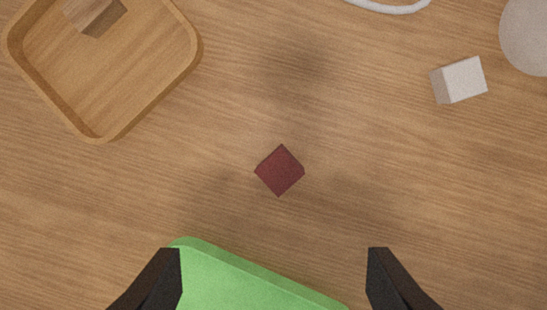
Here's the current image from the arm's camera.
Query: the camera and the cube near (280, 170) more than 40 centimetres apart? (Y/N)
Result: N
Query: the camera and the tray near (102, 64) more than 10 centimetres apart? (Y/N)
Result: Y
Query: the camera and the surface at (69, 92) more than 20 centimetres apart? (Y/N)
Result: Y
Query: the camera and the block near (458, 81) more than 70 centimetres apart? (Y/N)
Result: N
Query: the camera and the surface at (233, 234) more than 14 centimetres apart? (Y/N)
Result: Y
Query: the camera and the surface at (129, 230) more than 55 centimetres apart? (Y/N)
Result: N
